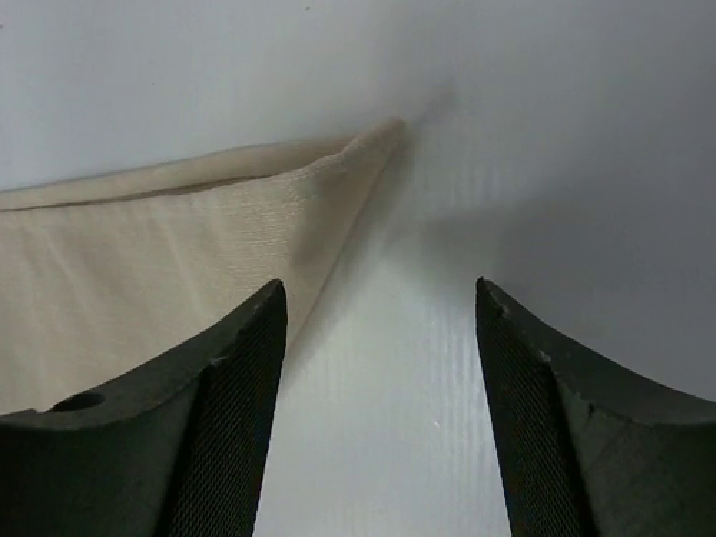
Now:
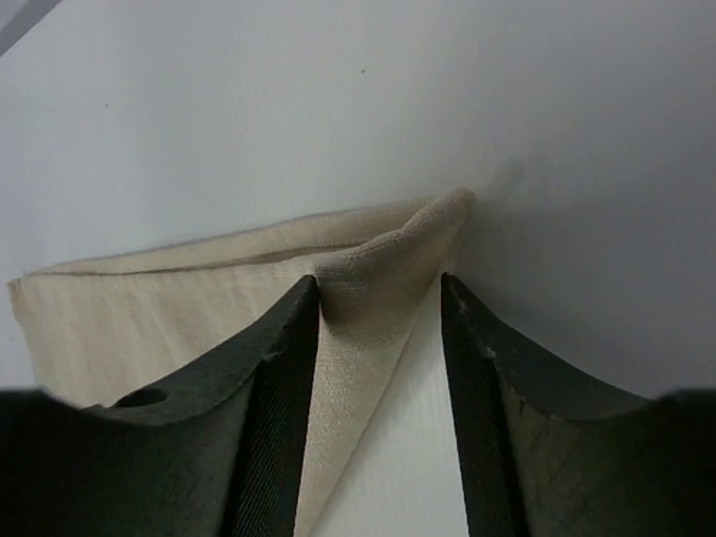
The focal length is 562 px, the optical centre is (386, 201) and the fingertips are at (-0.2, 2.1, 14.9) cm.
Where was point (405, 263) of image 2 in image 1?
[342, 184]
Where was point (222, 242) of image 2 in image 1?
[143, 174]
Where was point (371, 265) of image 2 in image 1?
[305, 190]
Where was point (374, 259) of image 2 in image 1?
[308, 184]
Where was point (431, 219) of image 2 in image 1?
[367, 146]
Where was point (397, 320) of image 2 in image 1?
[331, 240]
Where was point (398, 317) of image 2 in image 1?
[333, 237]
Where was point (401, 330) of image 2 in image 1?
[331, 247]
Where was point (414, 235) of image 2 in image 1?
[351, 160]
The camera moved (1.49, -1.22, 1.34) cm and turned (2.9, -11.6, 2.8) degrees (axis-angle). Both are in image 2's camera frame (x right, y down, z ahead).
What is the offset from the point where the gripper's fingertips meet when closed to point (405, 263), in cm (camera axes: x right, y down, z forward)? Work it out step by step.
Match in image 1: (342, 184)
Lens distortion: small
With the camera's turn undone = (342, 184) rotated by (-2.9, 11.6, -2.8) degrees = (456, 212)
Shift in x = 456 - 405 = 51 px
Pixels from centre = 456 - 386 = 70 px
Depth = (focal length * move right - pixels from centre * move ahead) / shift = (562 * 1.49 - 70 * 1.34) / 51 = (837.38 - 93.8) / 51 = 743.58 / 51 = 14.6 cm
Right of the camera = (x - centre x) * depth / focal length = (405 - 386) * 14.6 / 562 = 0.5 cm
Down from the camera = (y - centre y) * depth / focal length = (263 - 201) * 14.6 / 562 = 1.6 cm
From the fingertips = (right, down, depth) - fingertips = (0.5, 1.6, 14.6) - (-0.2, 2.1, 14.9) = (0.7, -0.5, -0.3) cm
Would closing now pinch that exact spot? yes
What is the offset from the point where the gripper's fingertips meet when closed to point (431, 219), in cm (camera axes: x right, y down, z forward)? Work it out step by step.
Match in image 1: (367, 146)
Lens distortion: small
With the camera's turn undone = (367, 146) rotated by (-2.9, 11.6, -2.8) degrees = (480, 172)
Shift in x = 480 - 431 = 49 px
Pixels from centre = 480 - 386 = 94 px
Depth = (focal length * move right - pixels from centre * move ahead) / shift = (562 * 1.49 - 94 * 1.34) / 49 = (837.38 - 125.96) / 49 = 711.42 / 49 = 14.5 cm
Right of the camera = (x - centre x) * depth / focal length = (431 - 386) * 14.5 / 562 = 1.2 cm
Down from the camera = (y - centre y) * depth / focal length = (219 - 201) * 14.5 / 562 = 0.5 cm
From the fingertips = (right, down, depth) - fingertips = (1.2, 0.5, 14.5) - (-0.2, 2.1, 14.9) = (1.4, -1.6, -0.4) cm
Would closing now pinch that exact spot? maybe
